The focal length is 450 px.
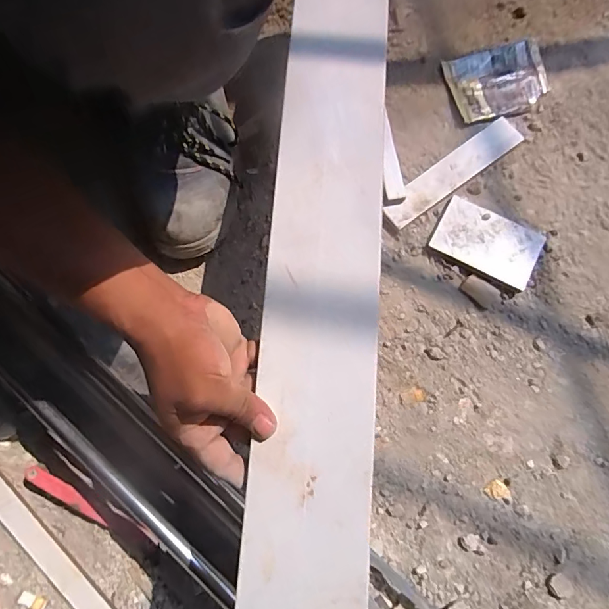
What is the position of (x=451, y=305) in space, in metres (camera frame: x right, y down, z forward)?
(0.156, 0.003, 0.509)

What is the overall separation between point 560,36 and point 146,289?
63.6 centimetres

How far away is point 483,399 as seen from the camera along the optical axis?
0.480 m

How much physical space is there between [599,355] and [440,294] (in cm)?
17.4

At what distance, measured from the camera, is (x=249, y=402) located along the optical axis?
0.288m

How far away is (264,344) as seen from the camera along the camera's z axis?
1.035ft

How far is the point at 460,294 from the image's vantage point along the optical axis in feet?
1.679

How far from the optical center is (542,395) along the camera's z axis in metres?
0.488

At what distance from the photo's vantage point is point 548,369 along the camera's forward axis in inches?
19.45

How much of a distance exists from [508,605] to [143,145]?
0.564 metres

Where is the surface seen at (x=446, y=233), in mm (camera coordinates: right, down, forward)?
(152, -77, 521)

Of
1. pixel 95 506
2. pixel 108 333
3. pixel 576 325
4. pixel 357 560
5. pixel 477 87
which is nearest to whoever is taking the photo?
pixel 357 560

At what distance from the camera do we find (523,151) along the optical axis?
571mm

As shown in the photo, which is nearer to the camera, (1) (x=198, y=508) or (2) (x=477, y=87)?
(1) (x=198, y=508)

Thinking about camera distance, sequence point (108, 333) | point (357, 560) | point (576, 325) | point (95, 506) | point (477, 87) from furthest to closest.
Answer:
point (477, 87) > point (576, 325) > point (108, 333) > point (95, 506) > point (357, 560)

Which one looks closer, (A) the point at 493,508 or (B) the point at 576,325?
(A) the point at 493,508

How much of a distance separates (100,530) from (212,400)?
0.261 m

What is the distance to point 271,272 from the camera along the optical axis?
0.335 metres

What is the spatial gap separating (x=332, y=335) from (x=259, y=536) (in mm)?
138

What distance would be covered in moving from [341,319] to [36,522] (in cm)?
36.4

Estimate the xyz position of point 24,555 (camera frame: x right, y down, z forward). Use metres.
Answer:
(-0.279, 0.249, 0.410)

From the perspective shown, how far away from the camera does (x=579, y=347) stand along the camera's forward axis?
1.658ft

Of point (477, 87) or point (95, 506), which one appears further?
point (477, 87)
